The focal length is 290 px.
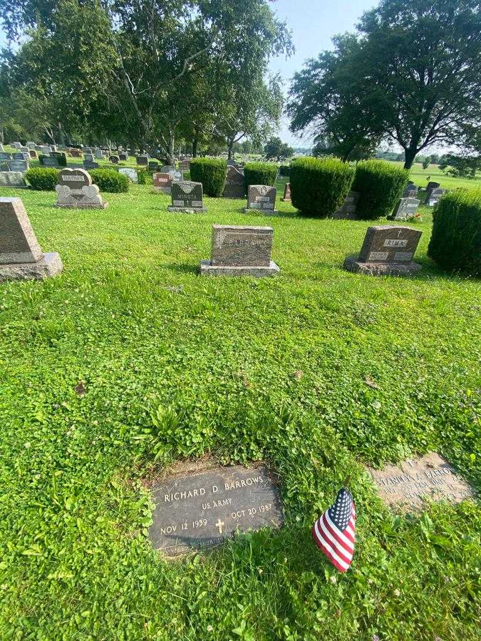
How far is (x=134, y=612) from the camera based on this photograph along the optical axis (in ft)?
5.26

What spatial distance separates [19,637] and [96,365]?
2034 millimetres

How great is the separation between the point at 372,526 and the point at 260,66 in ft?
93.0

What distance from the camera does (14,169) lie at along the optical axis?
53.2ft

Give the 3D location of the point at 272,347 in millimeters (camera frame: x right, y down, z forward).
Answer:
(400, 338, 3604)

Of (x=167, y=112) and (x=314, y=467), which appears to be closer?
(x=314, y=467)

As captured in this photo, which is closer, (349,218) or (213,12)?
(349,218)

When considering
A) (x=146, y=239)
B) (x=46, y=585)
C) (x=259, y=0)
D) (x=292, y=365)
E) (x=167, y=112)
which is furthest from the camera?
(x=167, y=112)

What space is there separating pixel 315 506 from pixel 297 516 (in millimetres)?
159

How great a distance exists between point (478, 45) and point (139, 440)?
29233 millimetres

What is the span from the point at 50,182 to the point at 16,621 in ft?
52.9

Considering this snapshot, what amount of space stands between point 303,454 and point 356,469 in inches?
17.2

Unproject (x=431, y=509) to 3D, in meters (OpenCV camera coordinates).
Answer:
(1.45, 1.43, 2.20)

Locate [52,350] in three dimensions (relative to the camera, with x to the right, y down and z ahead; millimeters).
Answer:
(-2155, 348, 3324)

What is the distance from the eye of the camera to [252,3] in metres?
19.7

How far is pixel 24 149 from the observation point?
3475 centimetres

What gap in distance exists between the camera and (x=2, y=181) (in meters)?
13.8

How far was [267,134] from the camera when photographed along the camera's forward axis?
26.9 meters

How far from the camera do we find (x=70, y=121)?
23734 millimetres

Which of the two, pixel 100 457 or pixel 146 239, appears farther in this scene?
pixel 146 239

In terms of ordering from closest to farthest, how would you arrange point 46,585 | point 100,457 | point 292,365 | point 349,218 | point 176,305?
point 46,585
point 100,457
point 292,365
point 176,305
point 349,218

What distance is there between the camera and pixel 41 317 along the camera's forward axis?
12.3 feet

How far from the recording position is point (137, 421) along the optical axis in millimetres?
2572
